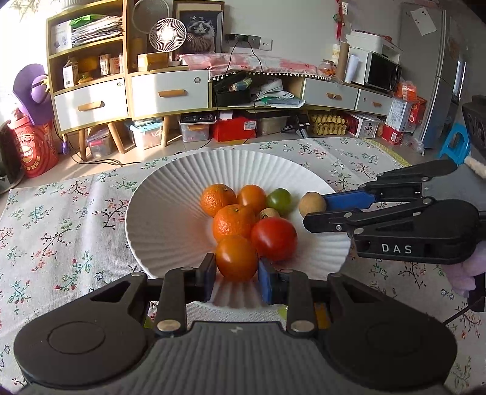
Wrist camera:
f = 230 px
The green fruit at (279, 199) width, in mm? 26
Is the orange tomato at (237, 258) farther from the camera than the white plate, or is it the other way around? white plate
Compute the depth of the green fruit at (279, 199) in camera coordinates. I need it in mm. 221
